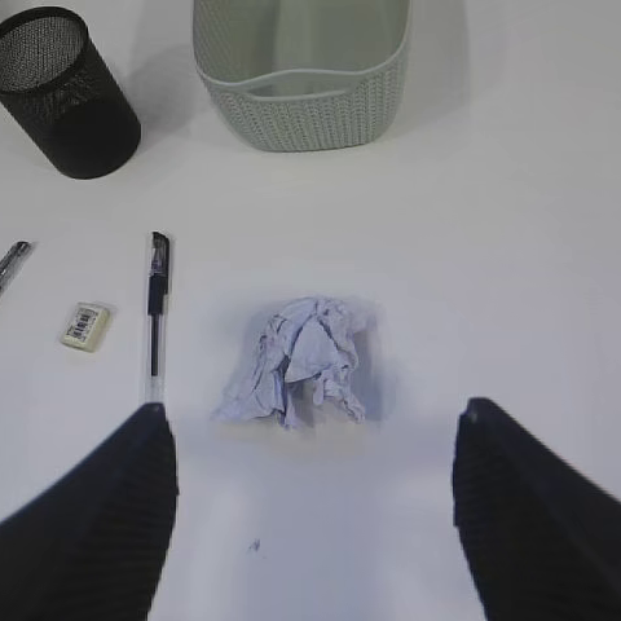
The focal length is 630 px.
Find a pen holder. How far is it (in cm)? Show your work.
Position in the image: (42, 65)
Edge pixels: (23, 127), (102, 58)
Apparent size = sqrt((102 - 23)^2 + (127 - 58)^2) = 105 px
Real size ≈ 7.8 cm
Depth = focal length * real size / apparent size = 630 * 7.8 / 105 = 46.8 cm
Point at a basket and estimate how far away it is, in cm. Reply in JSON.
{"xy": [303, 74], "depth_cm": 40.3}
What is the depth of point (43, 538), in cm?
7.5
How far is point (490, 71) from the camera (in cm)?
50.6
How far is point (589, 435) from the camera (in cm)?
38.0
